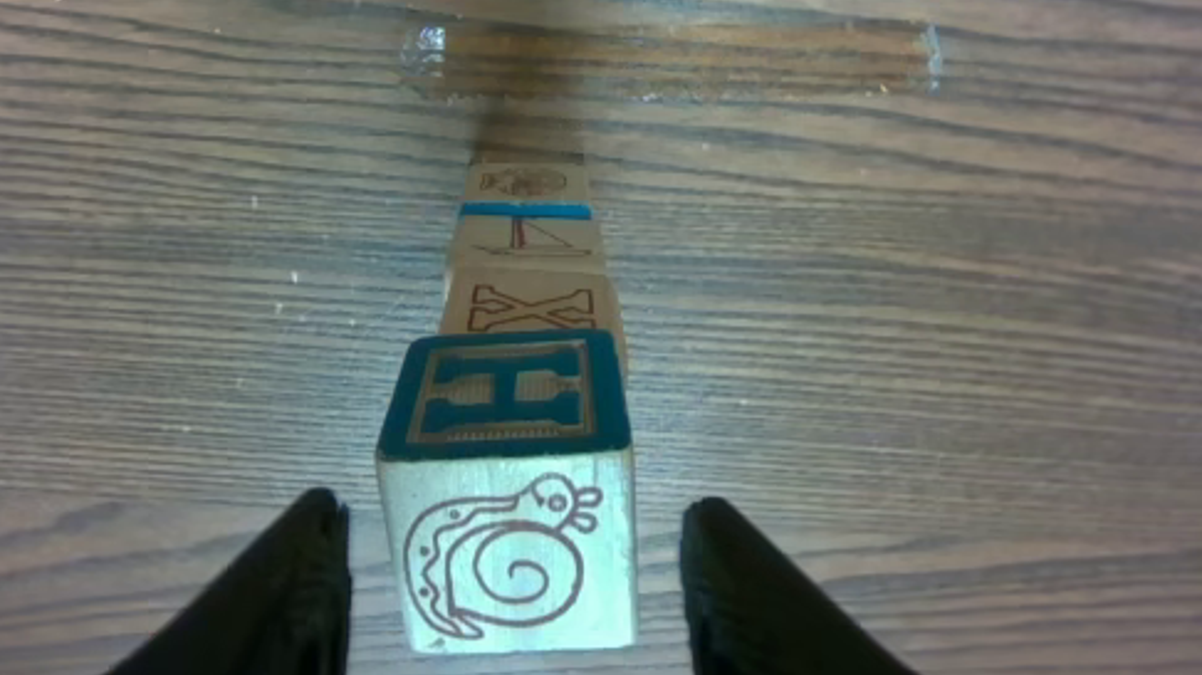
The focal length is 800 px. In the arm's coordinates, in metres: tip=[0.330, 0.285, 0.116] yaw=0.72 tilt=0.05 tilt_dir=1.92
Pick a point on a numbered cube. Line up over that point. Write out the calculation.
Numbered cube: at (508, 433)
Going straight down, the gripper lands at: (535, 535)
Offset right in the picture ~ -0.003 m
Offset up in the picture ~ 0.012 m
Picture right, in the arm's axes = (cos(yaw), sin(yaw)) = (cos(0.72), sin(0.72)) = (0.752, 0.659)
Picture up, in the arm's axes = (-sin(yaw), cos(yaw)) = (-0.659, 0.752)
Move = offset right * picture right + offset up * picture up = -0.003 * (0.752, 0.659) + 0.012 * (-0.659, 0.752) = (-0.010, 0.007) m
Target = tip + move = (0.330, 0.285) + (-0.010, 0.007) = (0.320, 0.292) m
Length of the move = sqrt((-0.010)**2 + 0.007**2) = 0.012 m
Already lined up (within 0.02 m)? 0.012 < 0.02, so yes
